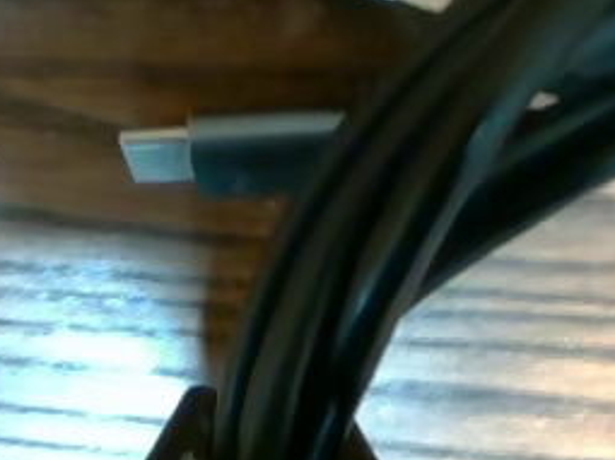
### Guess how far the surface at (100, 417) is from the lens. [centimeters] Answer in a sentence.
From the viewpoint of this photo, the surface at (100, 417) is 10.6 cm away.

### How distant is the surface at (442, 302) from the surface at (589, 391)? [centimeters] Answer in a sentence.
In the real scene, the surface at (589, 391) and the surface at (442, 302) are separated by 2.7 cm, point to point.

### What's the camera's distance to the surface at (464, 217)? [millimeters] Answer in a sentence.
The surface at (464, 217) has a depth from the camera of 79 mm.

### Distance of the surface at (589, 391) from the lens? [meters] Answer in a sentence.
The z-distance from the camera to the surface at (589, 391) is 0.110 m.

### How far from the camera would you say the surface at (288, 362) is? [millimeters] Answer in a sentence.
The surface at (288, 362) sits 76 mm from the camera.

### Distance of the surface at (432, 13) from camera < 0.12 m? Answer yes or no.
yes

